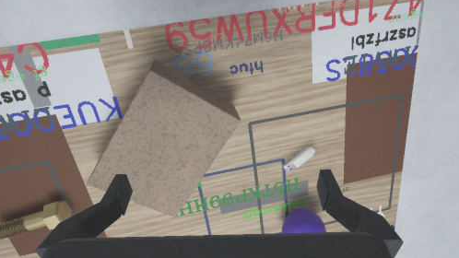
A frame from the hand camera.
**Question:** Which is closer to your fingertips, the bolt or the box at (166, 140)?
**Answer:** The box

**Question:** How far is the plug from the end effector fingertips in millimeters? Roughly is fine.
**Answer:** 193 mm

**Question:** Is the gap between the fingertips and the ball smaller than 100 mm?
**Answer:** No

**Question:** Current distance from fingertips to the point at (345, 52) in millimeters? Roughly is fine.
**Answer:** 215 mm

